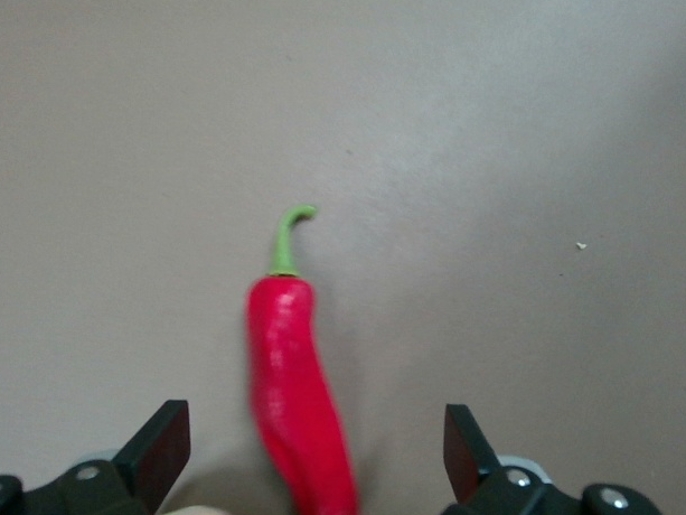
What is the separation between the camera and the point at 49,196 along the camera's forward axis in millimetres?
242

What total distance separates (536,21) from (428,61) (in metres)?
0.087

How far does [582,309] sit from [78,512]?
26.4 cm

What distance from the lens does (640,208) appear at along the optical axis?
0.914 ft

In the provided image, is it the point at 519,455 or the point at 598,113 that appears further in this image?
the point at 598,113

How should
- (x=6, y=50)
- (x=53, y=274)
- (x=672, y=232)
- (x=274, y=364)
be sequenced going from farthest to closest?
1. (x=672, y=232)
2. (x=6, y=50)
3. (x=53, y=274)
4. (x=274, y=364)

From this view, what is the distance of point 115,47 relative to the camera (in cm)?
26.5

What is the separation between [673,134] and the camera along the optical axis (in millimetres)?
293

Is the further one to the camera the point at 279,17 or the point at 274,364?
the point at 279,17

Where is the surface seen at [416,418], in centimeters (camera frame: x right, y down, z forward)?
(4.1, 8.8, 23.6)

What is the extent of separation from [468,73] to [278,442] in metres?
0.251

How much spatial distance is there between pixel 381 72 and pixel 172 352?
211 mm

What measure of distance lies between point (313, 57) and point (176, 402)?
0.732 ft

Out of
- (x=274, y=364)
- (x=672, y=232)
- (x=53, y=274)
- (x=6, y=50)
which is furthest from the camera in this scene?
(x=672, y=232)

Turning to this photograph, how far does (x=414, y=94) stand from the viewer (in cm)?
27.9

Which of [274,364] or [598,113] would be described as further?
[598,113]

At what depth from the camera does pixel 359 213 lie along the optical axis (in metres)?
0.258

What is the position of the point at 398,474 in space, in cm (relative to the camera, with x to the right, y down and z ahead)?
(3.0, 11.6, 22.9)

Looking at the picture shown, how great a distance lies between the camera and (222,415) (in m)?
0.227

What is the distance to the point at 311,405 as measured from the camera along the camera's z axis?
0.650 ft

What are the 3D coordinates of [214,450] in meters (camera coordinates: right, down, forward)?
(-0.067, 0.100, 0.223)

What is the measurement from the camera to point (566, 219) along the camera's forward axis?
0.890ft

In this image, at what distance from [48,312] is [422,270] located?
20.6 cm
